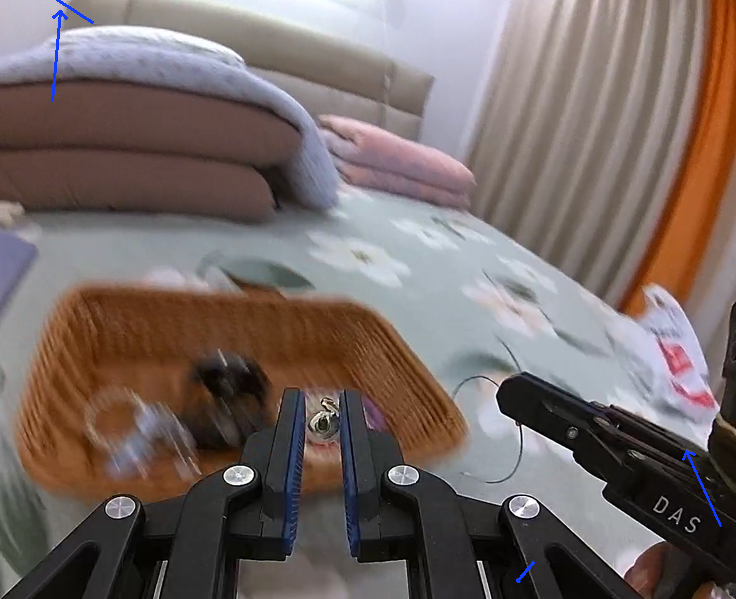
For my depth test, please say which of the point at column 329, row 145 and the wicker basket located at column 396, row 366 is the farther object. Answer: The point at column 329, row 145
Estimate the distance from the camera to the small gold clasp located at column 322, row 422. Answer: ~4.8 inches
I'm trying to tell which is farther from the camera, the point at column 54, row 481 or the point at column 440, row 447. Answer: The point at column 440, row 447
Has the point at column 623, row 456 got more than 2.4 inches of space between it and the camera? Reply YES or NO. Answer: YES
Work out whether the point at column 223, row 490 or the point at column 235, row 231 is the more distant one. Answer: The point at column 235, row 231
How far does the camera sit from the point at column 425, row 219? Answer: ~47.9 inches
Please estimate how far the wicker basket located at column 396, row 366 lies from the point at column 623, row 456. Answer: ~9.3 inches
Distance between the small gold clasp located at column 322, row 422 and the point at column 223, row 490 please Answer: ~2.1 inches
